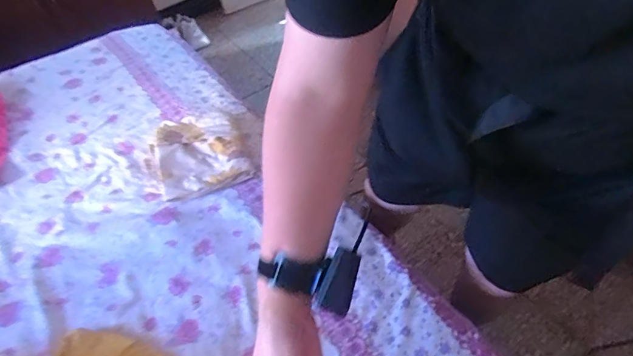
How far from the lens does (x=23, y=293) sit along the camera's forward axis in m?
0.757

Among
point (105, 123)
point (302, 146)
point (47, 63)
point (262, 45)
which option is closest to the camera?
point (302, 146)

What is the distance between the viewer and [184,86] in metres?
1.173

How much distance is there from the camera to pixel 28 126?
108.9 centimetres

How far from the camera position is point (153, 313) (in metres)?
0.708

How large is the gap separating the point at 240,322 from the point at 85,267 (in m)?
0.333

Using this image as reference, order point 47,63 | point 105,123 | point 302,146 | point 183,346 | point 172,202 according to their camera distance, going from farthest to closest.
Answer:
point 47,63, point 105,123, point 172,202, point 183,346, point 302,146

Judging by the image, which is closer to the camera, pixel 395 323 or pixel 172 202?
pixel 395 323

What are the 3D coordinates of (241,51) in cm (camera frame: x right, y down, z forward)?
(-46.9, -79.2, 257.4)

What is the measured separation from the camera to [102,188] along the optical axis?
923 millimetres

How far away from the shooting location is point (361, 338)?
2.175 feet

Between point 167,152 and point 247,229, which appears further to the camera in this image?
point 167,152

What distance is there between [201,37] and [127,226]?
2113mm

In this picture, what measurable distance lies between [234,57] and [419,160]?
6.874 feet

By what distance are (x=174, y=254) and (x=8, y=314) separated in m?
0.299

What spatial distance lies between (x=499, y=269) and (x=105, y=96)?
1079 mm

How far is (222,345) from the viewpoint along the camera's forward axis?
0.665 m

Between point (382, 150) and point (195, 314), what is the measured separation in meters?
0.425

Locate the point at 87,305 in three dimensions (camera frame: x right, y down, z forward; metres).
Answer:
(-0.400, 0.224, 0.719)

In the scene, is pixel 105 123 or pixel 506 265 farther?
pixel 105 123

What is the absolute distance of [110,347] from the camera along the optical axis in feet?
2.138

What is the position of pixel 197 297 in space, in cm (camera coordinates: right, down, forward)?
(-21.0, 21.1, 72.8)

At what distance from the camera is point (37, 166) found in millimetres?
999
